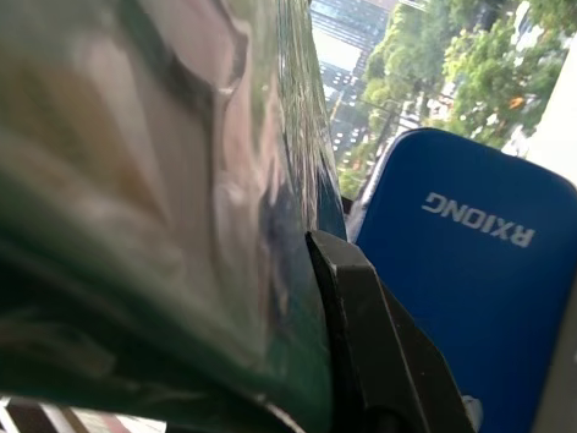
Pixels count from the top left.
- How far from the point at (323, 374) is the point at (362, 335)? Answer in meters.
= 0.008
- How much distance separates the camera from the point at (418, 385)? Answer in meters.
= 0.063
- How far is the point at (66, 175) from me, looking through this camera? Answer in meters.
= 0.048
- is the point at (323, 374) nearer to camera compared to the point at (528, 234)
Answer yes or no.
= Yes.
